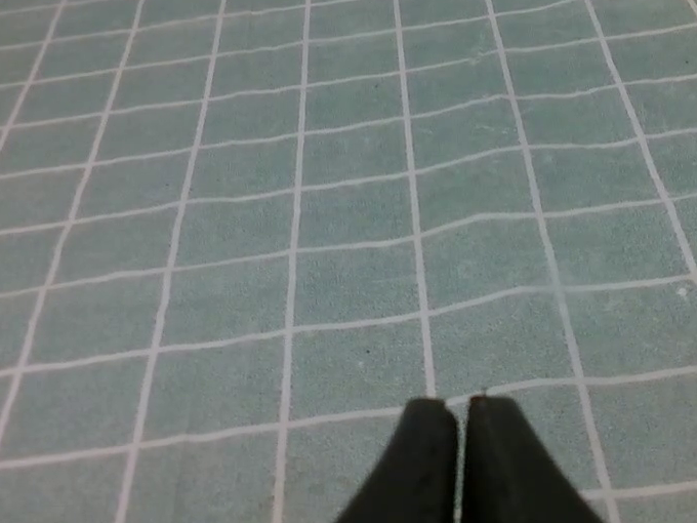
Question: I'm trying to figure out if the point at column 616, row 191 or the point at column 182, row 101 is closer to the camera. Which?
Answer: The point at column 616, row 191

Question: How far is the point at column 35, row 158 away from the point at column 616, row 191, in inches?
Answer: ~10.1in

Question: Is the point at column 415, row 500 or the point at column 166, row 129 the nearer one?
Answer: The point at column 415, row 500

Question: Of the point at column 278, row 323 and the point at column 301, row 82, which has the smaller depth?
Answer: The point at column 278, row 323

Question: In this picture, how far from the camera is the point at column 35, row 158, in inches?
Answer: ~17.0in

